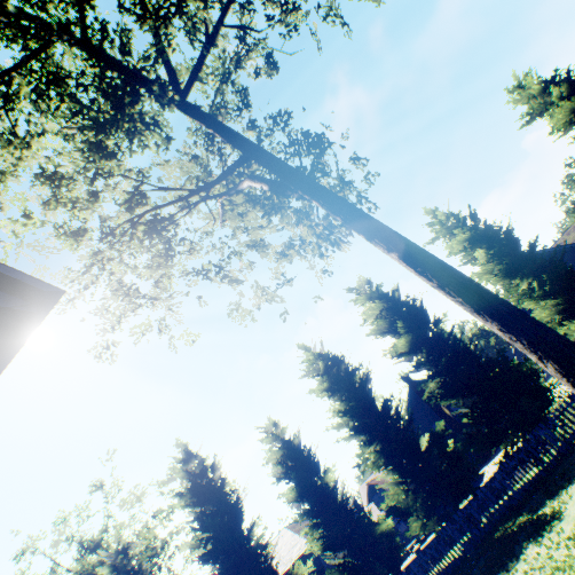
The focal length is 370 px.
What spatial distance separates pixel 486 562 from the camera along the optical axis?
39.0ft

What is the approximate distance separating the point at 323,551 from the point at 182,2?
22.2 metres

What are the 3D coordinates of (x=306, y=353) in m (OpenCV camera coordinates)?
(1.20, 3.91, 22.25)

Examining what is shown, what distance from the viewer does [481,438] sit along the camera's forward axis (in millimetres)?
16485

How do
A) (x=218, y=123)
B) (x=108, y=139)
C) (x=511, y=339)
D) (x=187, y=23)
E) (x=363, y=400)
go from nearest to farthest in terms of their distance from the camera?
(x=511, y=339)
(x=218, y=123)
(x=187, y=23)
(x=108, y=139)
(x=363, y=400)

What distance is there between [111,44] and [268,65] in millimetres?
4485

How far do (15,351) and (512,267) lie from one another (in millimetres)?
21474

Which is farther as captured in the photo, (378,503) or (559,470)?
(378,503)

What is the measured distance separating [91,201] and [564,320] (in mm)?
22351

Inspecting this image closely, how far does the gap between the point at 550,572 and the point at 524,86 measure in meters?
24.3

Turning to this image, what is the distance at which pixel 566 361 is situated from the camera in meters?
5.96

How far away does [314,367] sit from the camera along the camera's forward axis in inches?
903

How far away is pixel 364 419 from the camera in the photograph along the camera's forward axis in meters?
20.2

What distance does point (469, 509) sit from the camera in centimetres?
1501

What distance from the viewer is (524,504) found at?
1336 cm

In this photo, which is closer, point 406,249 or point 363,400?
point 406,249

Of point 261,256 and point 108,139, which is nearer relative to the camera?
point 108,139

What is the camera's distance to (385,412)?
2016 centimetres

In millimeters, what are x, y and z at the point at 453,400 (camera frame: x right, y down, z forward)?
(8227, 5530, 18135)

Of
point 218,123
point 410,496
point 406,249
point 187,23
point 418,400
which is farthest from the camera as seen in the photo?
point 418,400

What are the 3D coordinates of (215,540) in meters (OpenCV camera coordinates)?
(-3.87, 13.81, 20.99)

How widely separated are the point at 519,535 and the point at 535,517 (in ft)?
2.47

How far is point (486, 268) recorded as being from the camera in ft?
64.1
